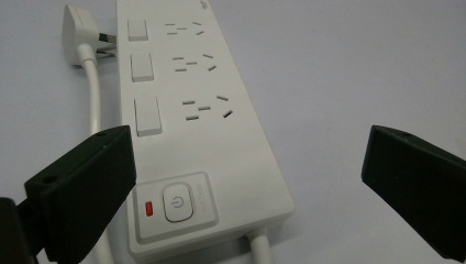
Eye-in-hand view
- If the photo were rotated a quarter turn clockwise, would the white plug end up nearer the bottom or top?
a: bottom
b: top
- b
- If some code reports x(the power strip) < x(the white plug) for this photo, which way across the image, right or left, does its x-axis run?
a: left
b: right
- a
